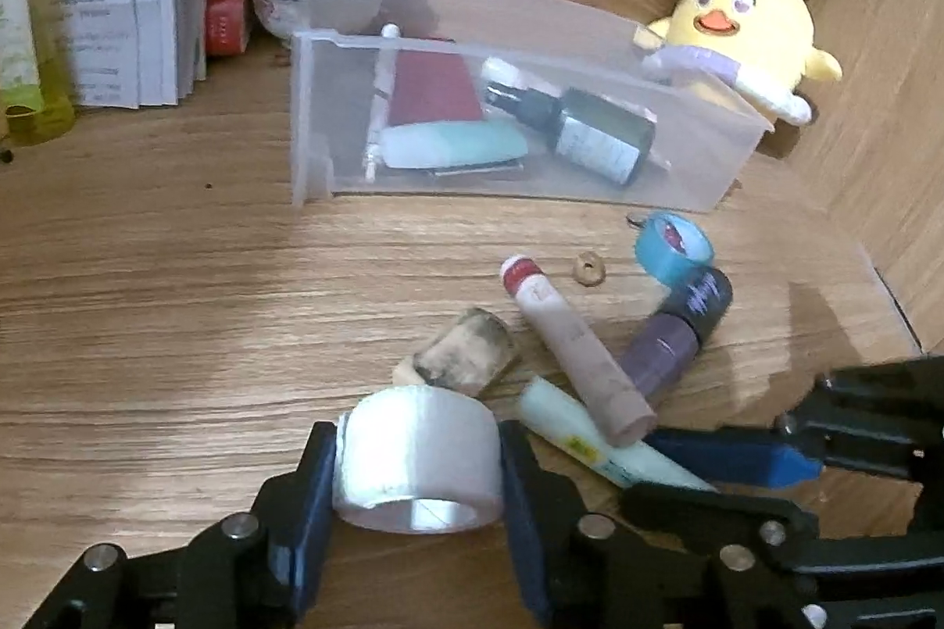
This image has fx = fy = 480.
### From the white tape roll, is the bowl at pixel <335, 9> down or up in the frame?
up

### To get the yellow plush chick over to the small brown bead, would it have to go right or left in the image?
left

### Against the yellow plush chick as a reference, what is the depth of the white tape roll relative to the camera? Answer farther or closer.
closer

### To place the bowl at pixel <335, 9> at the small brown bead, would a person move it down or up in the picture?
down

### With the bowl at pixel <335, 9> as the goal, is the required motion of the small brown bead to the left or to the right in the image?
left

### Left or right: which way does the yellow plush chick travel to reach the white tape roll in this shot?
left

